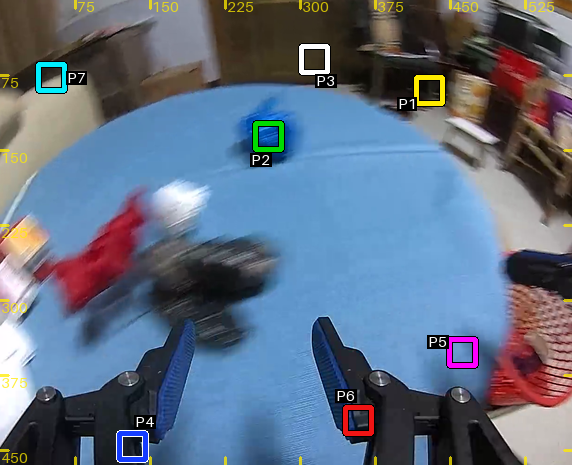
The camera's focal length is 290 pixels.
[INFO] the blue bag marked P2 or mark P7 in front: blue bag marked P2
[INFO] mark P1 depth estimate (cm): 206.9
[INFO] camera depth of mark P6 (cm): 6.3
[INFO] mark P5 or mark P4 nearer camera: mark P4
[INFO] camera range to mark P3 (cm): 233.1
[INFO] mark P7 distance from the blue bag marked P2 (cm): 215.7
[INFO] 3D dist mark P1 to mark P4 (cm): 273.9
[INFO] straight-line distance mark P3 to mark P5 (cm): 273.9
